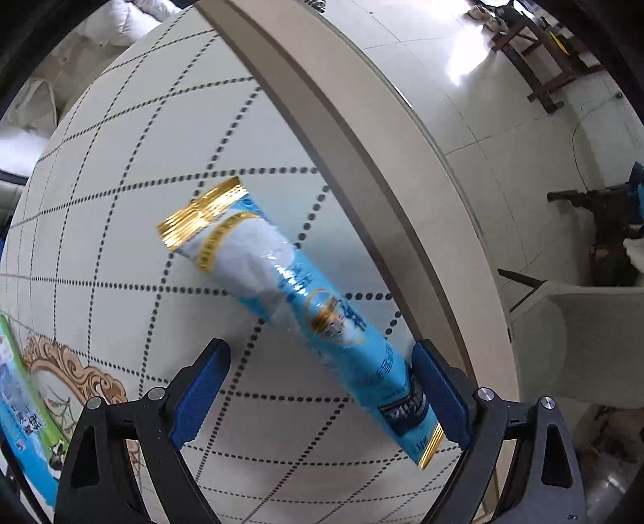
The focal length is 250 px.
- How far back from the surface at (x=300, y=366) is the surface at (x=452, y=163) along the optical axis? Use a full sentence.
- Seen from the camera, the surface at (x=452, y=163) lies further off than the surface at (x=300, y=366) by about 0.668 meters.
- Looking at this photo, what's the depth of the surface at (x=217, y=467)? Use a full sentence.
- Measured from the camera, the surface at (x=217, y=467) is 0.121 meters away.
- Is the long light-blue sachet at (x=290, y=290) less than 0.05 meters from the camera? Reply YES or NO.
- NO.
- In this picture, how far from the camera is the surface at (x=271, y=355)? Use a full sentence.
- The surface at (x=271, y=355) lies at roughly 0.109 meters from the camera.
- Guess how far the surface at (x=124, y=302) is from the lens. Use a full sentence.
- The camera sees the surface at (x=124, y=302) at a depth of 0.105 meters.
